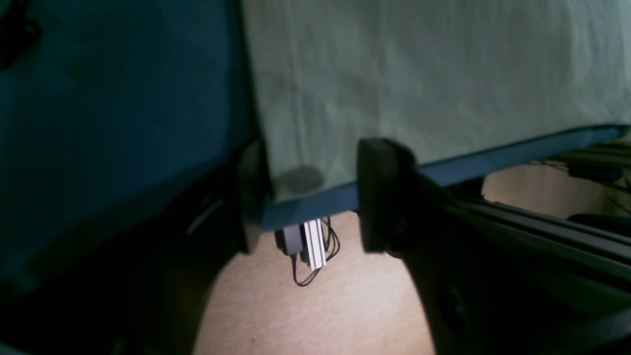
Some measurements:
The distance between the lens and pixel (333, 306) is 108 cm.
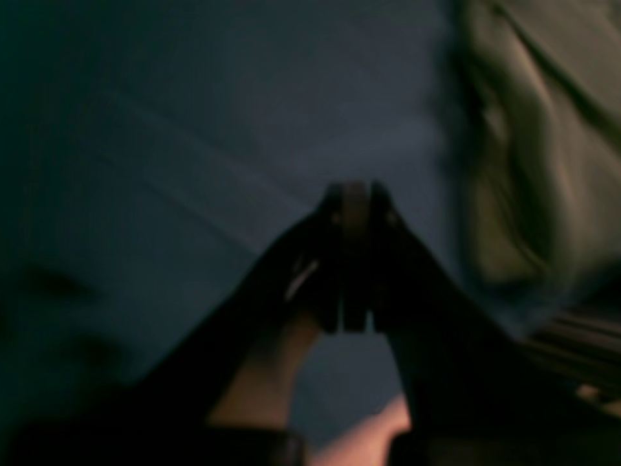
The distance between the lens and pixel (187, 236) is 18 cm.
